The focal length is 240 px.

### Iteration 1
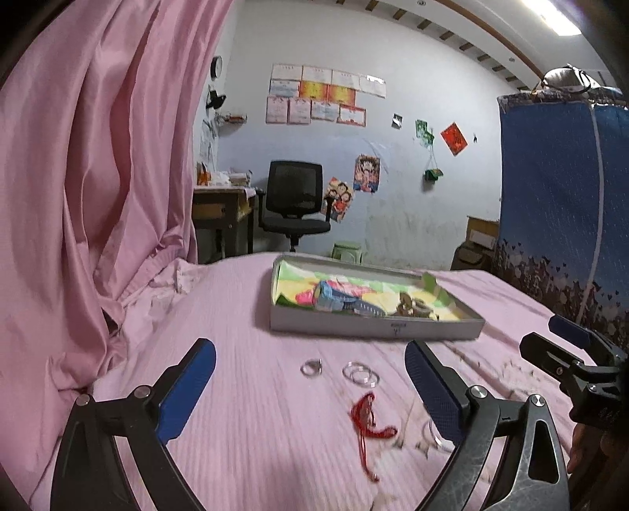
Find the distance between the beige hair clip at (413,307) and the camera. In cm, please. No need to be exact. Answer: 33
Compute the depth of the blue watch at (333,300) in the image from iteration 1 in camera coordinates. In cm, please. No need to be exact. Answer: 32

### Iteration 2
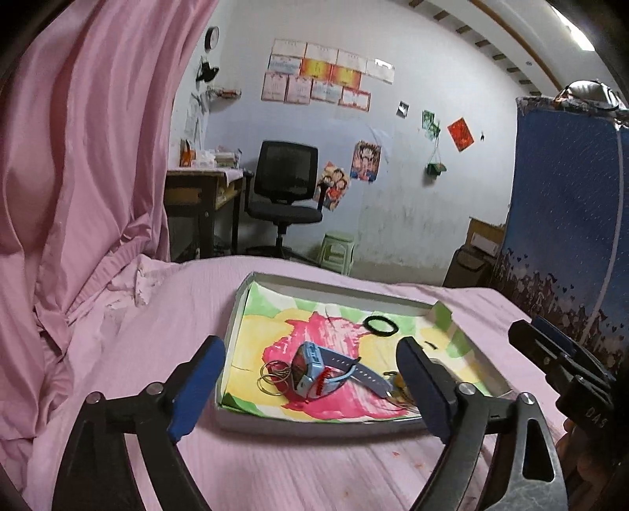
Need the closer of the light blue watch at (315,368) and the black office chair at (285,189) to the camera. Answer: light blue watch
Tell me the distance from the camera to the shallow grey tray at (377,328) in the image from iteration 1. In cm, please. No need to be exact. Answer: 29
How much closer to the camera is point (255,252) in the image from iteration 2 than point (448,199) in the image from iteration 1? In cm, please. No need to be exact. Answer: 44
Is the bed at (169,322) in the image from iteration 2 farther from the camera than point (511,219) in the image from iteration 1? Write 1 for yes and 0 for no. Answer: 0
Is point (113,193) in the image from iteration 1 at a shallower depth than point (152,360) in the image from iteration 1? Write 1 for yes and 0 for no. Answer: 0
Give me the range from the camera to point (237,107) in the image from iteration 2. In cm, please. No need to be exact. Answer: 153
